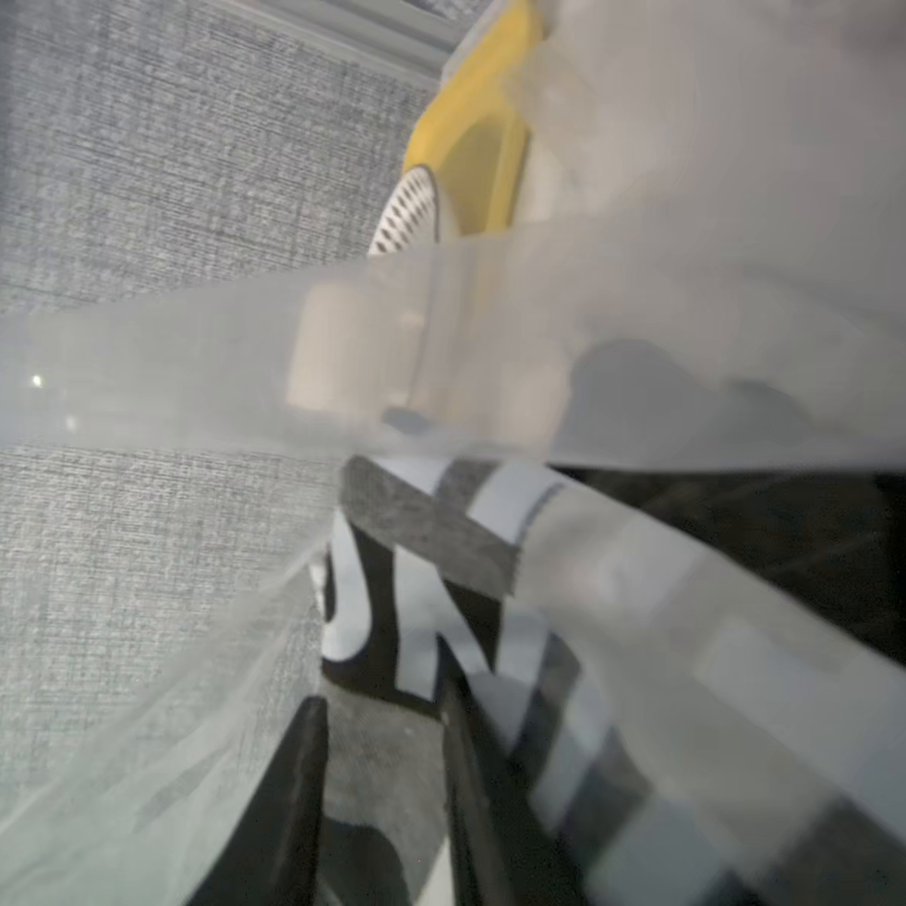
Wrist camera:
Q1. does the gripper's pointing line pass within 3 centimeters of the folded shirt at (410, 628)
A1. Yes

